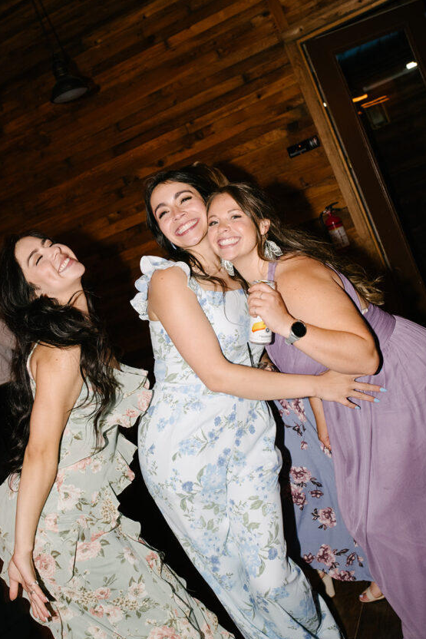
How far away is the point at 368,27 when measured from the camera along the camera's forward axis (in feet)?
13.3

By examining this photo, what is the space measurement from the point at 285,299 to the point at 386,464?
1.92 ft

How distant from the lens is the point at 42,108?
4948 mm

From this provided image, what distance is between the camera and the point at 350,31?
407 cm

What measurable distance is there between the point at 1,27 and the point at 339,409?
4.44 metres

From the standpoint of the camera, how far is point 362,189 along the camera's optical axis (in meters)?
4.23

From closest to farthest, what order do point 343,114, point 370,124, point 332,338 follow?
point 332,338 < point 343,114 < point 370,124

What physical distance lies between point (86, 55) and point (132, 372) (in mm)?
3874

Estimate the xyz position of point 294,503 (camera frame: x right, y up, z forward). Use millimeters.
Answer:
(340, -769, 2233)

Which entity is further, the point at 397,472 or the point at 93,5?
the point at 93,5

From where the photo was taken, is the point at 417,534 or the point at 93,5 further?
the point at 93,5

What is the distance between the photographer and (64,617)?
1.70 m

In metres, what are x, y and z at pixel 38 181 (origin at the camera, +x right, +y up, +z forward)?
(-1.74, 1.38, 5.11)

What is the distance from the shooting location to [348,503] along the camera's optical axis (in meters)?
1.72

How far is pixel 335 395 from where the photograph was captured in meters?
1.63

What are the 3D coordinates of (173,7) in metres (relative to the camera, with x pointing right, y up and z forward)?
(-0.34, 2.66, 4.33)

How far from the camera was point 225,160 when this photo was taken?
4.42 metres

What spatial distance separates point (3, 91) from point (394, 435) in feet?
16.7

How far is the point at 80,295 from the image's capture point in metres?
1.91

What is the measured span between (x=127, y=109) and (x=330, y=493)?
12.6 ft

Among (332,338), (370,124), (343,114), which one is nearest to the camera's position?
(332,338)

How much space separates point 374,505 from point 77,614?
1.01 metres

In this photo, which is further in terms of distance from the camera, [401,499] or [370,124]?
[370,124]
